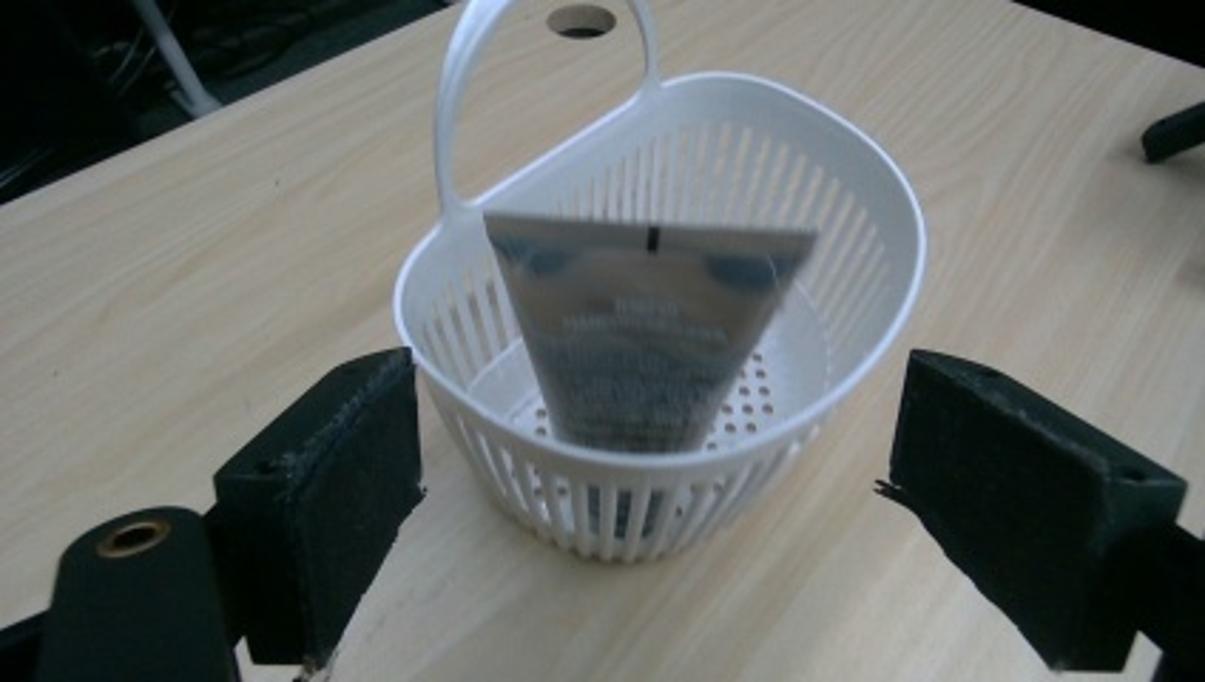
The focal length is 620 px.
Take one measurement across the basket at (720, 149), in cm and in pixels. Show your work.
Actual span ≈ 11.6 cm
Opposite edges: (435, 178), (830, 408)
Span in pixels = √((830 − 435)² + (408 − 178)²) = 457 px
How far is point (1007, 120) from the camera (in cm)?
38.0
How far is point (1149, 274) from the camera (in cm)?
30.8
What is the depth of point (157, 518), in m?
0.064
